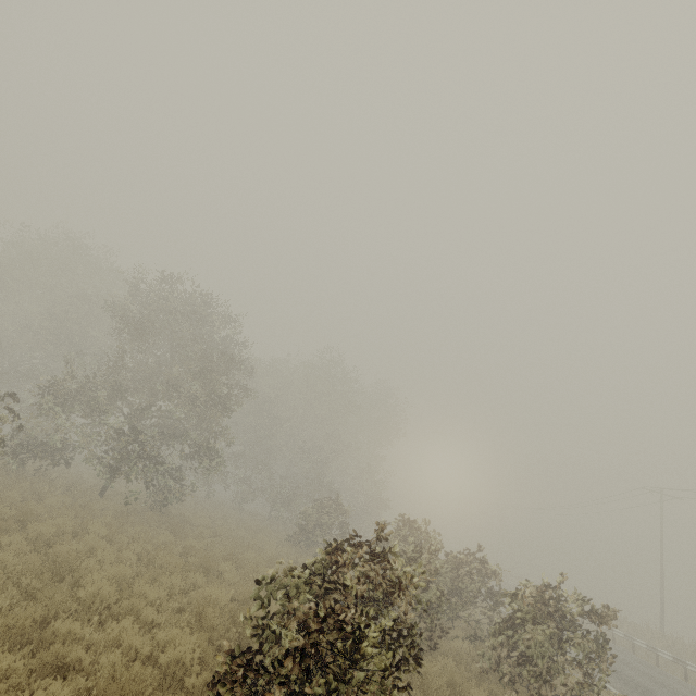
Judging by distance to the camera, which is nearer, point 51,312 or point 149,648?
point 149,648

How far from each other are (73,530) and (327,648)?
1170cm

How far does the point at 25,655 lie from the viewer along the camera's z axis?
4.79m

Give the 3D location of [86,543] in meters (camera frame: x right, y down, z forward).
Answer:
(-7.26, 5.42, 9.66)

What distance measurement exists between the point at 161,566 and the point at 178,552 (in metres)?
1.86

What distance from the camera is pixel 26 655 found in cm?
479

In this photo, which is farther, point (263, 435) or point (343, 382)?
point (343, 382)

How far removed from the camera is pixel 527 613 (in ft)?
27.3

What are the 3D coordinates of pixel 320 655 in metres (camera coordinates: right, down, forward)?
(-0.30, 3.29, 3.73)

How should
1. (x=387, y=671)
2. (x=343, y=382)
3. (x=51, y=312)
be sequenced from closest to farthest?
(x=387, y=671), (x=51, y=312), (x=343, y=382)

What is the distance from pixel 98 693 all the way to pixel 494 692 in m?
8.35

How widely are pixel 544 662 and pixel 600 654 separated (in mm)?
1781

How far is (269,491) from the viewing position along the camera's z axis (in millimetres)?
29656

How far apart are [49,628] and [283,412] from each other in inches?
1155

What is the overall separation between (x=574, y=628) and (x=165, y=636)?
9.23 metres

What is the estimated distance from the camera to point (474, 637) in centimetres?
1153

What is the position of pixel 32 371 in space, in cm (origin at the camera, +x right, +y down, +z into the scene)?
(-2064, 153, 2273)

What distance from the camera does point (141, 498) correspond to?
21234 millimetres

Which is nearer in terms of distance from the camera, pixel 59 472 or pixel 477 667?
pixel 477 667

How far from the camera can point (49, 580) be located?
270 inches

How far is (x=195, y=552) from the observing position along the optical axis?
460 inches

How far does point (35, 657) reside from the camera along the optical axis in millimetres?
5031

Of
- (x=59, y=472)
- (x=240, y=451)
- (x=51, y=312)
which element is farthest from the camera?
(x=240, y=451)
